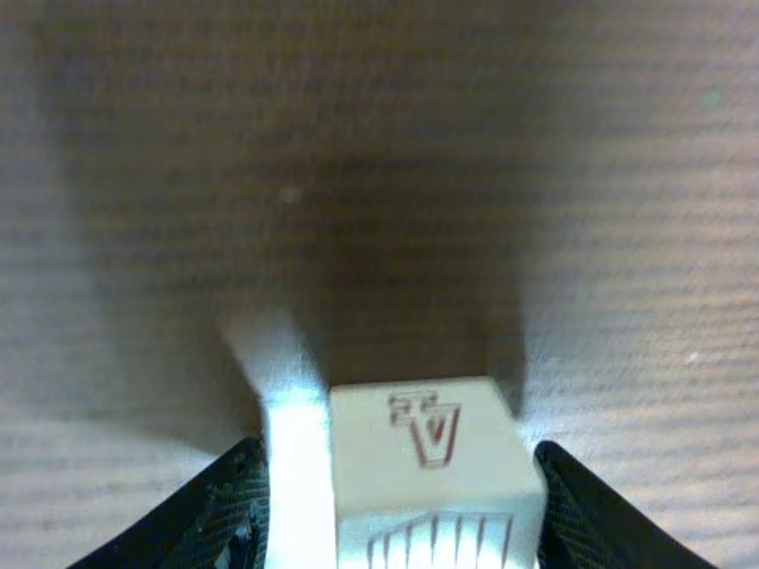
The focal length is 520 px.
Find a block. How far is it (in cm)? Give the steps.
Position in the image: (438, 487)
Edges: (332, 473), (539, 473)
Apparent span = 539 - 332 = 207 px
True span ≈ 3.0 cm
Depth = focal length * true span / apparent span = 520 * 3.0 / 207 = 7.5 cm
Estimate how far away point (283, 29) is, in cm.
7.0
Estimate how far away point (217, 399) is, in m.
0.092
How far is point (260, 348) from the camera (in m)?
0.089
